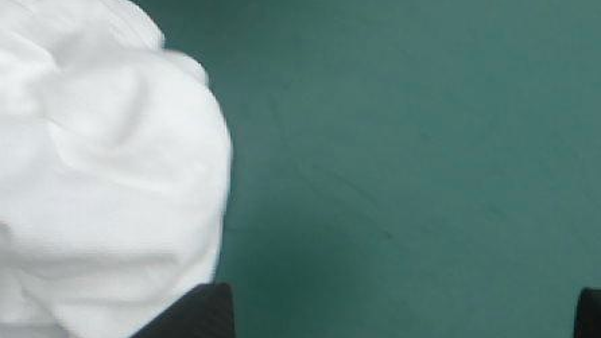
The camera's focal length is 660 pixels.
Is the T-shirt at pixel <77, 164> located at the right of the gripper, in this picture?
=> no
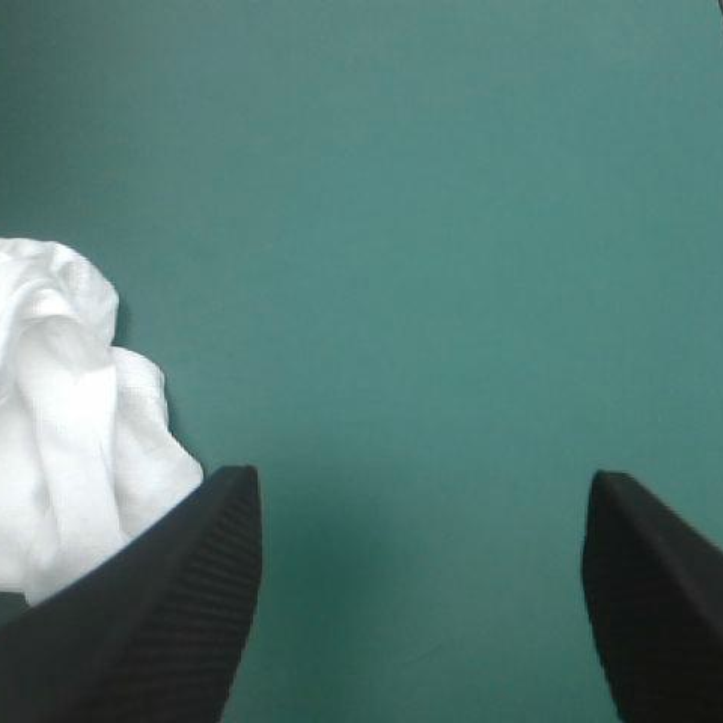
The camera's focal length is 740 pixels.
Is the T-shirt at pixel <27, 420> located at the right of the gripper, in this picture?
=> no
